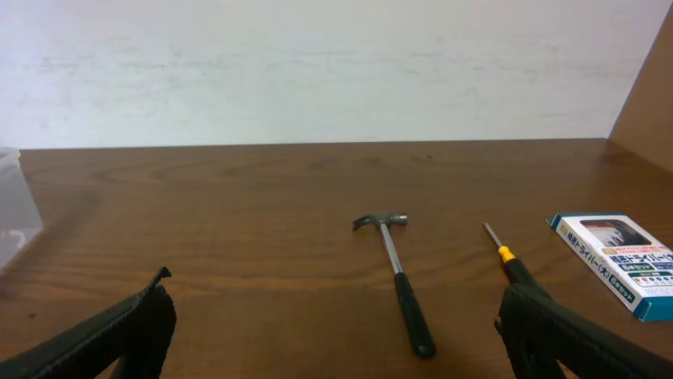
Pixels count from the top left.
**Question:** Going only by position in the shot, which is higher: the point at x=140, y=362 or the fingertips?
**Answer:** The fingertips.

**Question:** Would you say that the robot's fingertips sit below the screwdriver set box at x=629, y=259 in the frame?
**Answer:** Yes.

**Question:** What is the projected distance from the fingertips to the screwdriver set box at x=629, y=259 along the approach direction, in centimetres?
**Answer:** Roughly 19.6 cm.

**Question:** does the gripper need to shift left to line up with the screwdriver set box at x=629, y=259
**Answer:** No.

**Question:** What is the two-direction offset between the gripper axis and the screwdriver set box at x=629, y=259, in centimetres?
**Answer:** 28.2 cm right, then 12.5 cm down.

